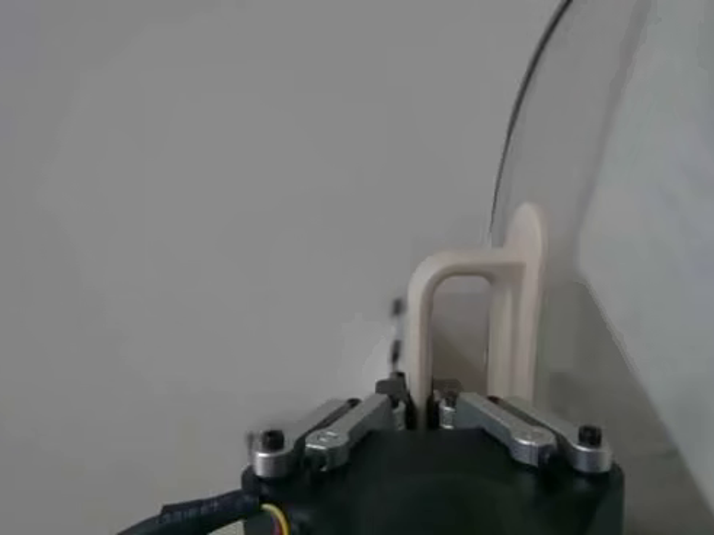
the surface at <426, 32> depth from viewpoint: 45.3cm.
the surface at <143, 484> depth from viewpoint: 88.7cm.
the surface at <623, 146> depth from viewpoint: 45.5cm.
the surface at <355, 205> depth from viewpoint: 56.4cm.
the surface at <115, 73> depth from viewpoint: 49.2cm.
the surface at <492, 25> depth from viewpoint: 44.6cm.
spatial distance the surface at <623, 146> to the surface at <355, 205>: 29.1cm.
